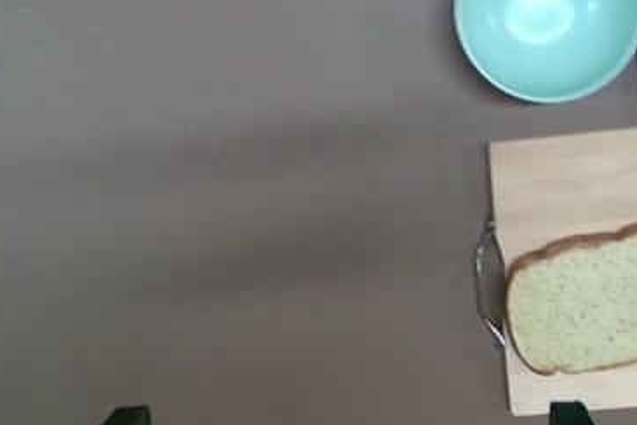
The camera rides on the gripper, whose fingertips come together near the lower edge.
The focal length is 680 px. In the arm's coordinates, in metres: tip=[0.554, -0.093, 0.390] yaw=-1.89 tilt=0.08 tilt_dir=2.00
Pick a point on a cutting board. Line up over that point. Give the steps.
Cutting board: at (557, 187)
Where the gripper would land: (408, 158)
Offset right in the image ≈ 0.119 m
Offset up in the image ≈ -0.022 m
Image right, in the arm's axes = (cos(yaw), sin(yaw)) = (cos(-1.89), sin(-1.89)) = (-0.314, -0.949)
Image up, in the arm's axes = (-sin(yaw), cos(yaw)) = (0.949, -0.314)
Move = offset right × image right + offset up × image up = 0.119 × (-0.314, -0.949) + (-0.022) × (0.949, -0.314) = (-0.058, -0.106) m
New position = tip + move = (0.554, -0.093) + (-0.058, -0.106) = (0.496, -0.199) m
Length of the move = √((-0.058)² + (-0.106)²) = 0.121 m
Lined up to begin with (within 0.02 m)? 0.121 ≥ 0.02, so no
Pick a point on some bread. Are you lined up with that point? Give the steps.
Bread: at (592, 300)
Where the gripper would land: (408, 158)
Offset right in the image ≈ 0.149 m
Offset up in the image ≈ -0.116 m
Image right, in the arm's axes = (cos(yaw), sin(yaw)) = (cos(-1.89), sin(-1.89)) = (-0.314, -0.949)
Image up, in the arm's axes = (-sin(yaw), cos(yaw)) = (0.949, -0.314)
Move = offset right × image right + offset up × image up = 0.149 × (-0.314, -0.949) + (-0.116) × (0.949, -0.314) = (-0.157, -0.105) m
New position = tip + move = (0.554, -0.093) + (-0.157, -0.105) = (0.397, -0.198) m
Length of the move = √((-0.157)² + (-0.105)²) = 0.189 m
Lined up (within 0.02 m)? 0.189 ≥ 0.02, so no
